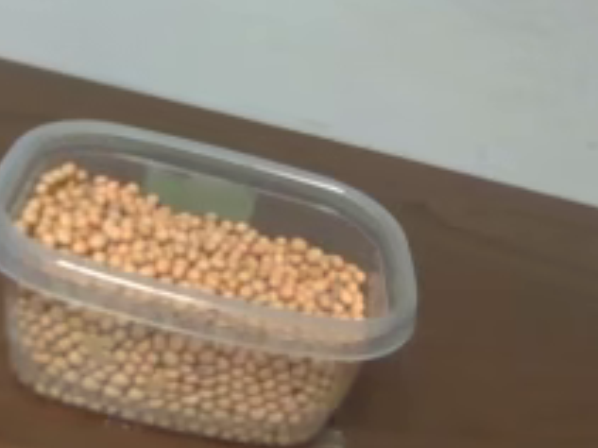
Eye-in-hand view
Q1. How much distance separates the camera from the spot at pixel (264,109)?
A1. It's about 623 millimetres away.

Q2. How much distance separates the camera from the spot at pixel (179,148)?
A2. It's about 389 millimetres away.

Q3. How much distance separates the camera from the spot at pixel (466,112)?
A3. It's about 630 millimetres away.

Q4. How much distance separates the camera from the spot at pixel (111,46)?
A4. It's about 599 millimetres away.

